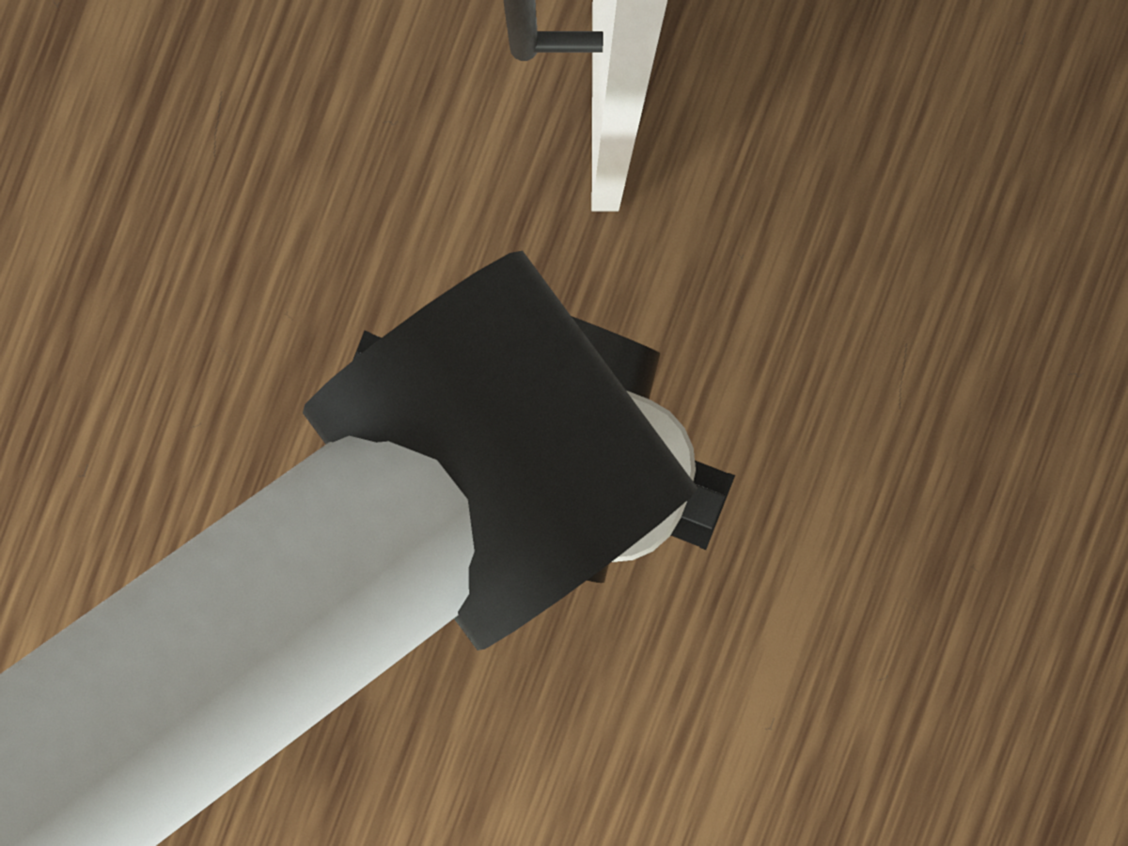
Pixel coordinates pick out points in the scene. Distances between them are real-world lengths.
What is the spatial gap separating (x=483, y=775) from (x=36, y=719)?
0.612 metres

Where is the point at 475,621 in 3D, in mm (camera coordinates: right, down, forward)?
(-21, 47, 452)

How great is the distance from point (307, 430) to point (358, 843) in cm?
21.8

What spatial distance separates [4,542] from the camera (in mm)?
1004

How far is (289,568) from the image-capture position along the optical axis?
0.425 meters

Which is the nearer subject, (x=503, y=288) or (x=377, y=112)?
(x=503, y=288)

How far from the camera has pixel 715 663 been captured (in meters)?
1.003

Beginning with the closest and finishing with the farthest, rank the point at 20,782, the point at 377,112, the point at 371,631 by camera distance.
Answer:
the point at 20,782
the point at 371,631
the point at 377,112

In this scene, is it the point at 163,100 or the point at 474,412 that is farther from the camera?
the point at 163,100

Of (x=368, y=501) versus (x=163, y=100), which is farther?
(x=163, y=100)

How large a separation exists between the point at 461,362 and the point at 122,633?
9.6cm

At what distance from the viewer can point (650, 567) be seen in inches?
39.51

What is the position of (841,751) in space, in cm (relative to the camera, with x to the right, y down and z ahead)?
(14.6, 17.2, 100.3)

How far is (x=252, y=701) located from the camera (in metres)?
0.420

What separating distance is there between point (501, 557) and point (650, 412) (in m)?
0.156

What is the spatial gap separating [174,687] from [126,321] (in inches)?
24.40

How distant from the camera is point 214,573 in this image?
0.425 meters

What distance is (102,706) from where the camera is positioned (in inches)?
16.08

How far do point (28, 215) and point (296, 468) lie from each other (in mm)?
609

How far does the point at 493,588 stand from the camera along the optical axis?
1.450ft

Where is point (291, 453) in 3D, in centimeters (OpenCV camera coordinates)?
(-14.3, 1.6, 100.4)

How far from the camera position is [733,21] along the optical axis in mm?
1007

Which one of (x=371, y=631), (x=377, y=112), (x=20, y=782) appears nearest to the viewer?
(x=20, y=782)
